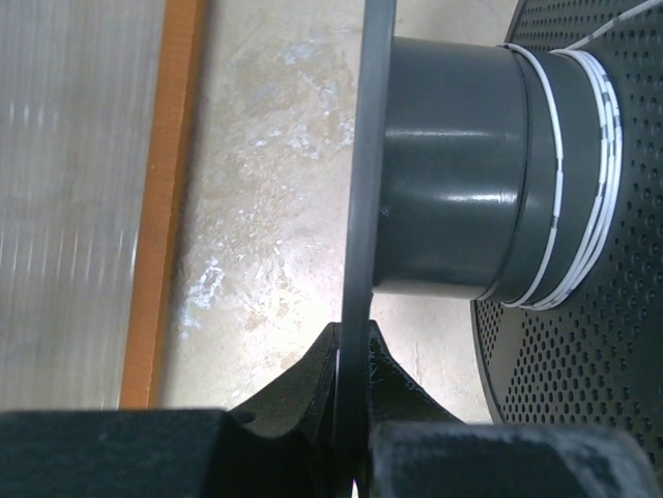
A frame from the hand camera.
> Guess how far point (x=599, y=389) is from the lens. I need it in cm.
Estimated at 10.2 centimetres.
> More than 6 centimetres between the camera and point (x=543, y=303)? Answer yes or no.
yes
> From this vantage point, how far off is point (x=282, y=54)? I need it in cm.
That's 28.9 centimetres.
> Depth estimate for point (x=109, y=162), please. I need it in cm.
Estimated at 31.1 centimetres.
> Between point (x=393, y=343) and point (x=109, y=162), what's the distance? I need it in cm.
They're about 22.4 centimetres apart.
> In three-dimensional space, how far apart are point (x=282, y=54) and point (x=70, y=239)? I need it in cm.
I'd say 18.9 centimetres.
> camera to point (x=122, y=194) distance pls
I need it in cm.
That's 31.1 centimetres.
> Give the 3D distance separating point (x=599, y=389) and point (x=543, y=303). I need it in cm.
roughly 2.9 centimetres
